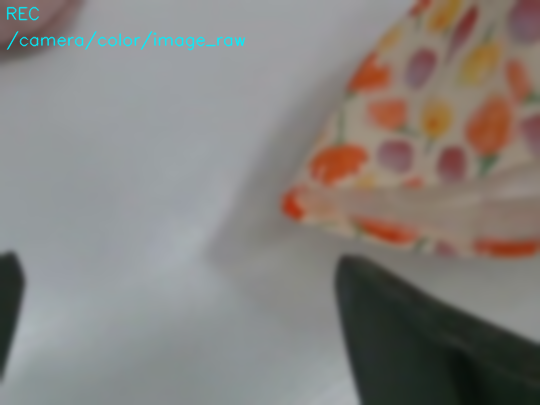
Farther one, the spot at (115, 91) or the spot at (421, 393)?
the spot at (115, 91)
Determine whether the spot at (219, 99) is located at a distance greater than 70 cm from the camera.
no
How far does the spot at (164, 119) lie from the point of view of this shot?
41.9 cm
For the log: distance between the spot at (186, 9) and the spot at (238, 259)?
19.6 cm
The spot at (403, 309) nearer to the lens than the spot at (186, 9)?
yes
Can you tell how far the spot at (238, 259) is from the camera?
41.1 cm
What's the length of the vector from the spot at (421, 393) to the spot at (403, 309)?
1.5 cm
